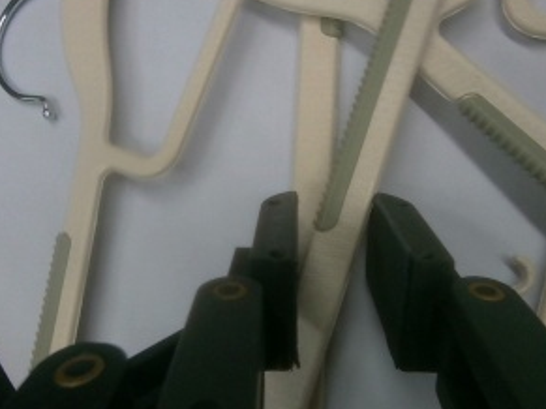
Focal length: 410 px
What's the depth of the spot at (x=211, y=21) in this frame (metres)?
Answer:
0.135 m
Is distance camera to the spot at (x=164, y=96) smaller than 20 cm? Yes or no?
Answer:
Yes
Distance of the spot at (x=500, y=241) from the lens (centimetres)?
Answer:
10.5 cm
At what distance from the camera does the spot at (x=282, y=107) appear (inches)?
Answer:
4.9 in
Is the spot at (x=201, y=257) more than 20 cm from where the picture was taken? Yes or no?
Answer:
No
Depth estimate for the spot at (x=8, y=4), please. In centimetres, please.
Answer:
15.5 cm
